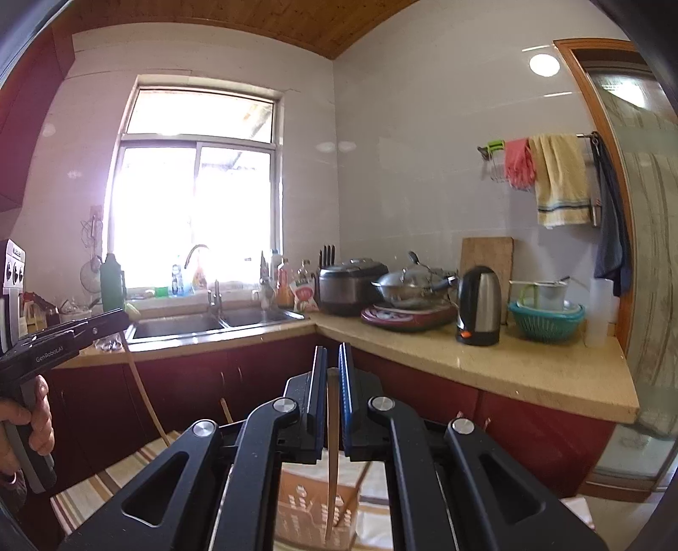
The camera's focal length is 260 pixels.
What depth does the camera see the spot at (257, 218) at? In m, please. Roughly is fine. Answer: 1.6
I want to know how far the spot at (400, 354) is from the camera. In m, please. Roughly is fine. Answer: 0.7
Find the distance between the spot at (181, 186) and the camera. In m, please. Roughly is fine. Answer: 1.3
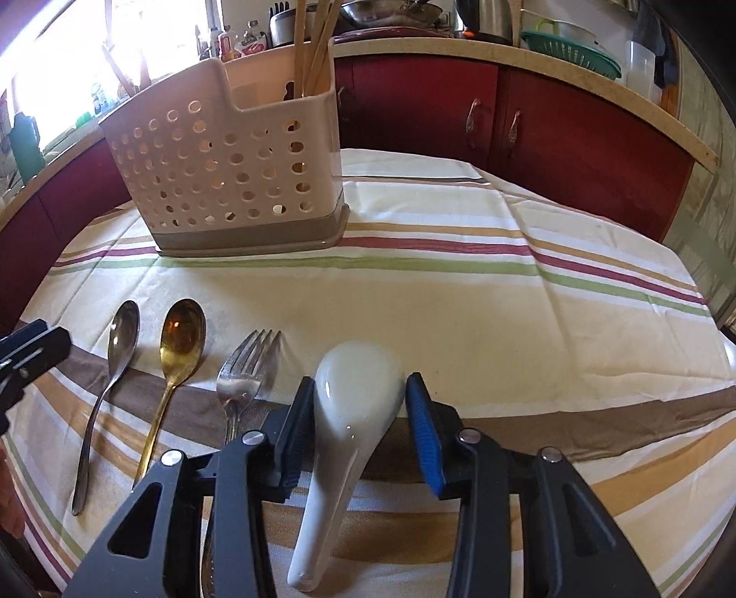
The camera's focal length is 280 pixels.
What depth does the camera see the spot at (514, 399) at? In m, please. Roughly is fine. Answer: 0.1
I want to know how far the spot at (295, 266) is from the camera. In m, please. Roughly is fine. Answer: 0.2
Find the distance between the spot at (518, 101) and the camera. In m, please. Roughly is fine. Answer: 0.3
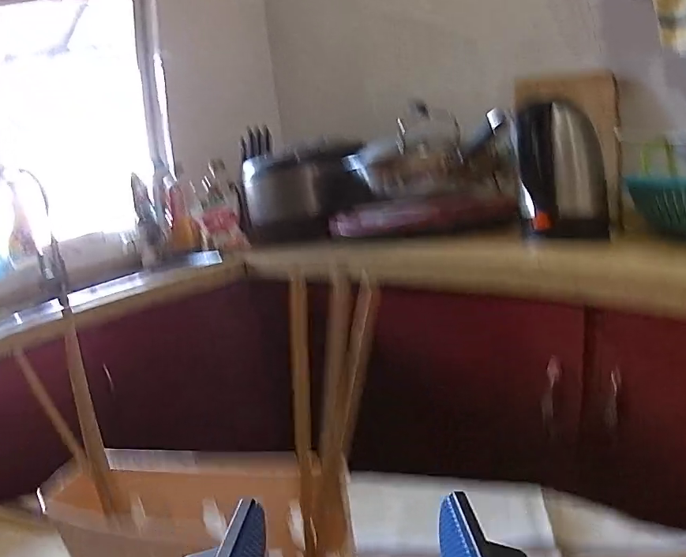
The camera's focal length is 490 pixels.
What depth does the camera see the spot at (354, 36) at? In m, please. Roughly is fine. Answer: 1.4
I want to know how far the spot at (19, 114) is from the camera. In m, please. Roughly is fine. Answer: 1.2
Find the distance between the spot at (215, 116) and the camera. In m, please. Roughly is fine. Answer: 1.6
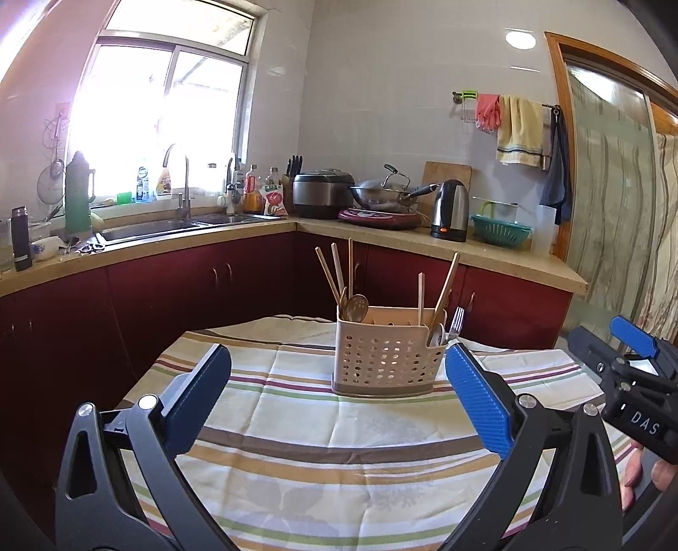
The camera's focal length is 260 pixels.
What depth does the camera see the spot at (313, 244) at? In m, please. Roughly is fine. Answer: 1.1
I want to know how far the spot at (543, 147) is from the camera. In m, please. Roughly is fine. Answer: 0.8
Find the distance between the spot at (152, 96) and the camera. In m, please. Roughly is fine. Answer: 0.9
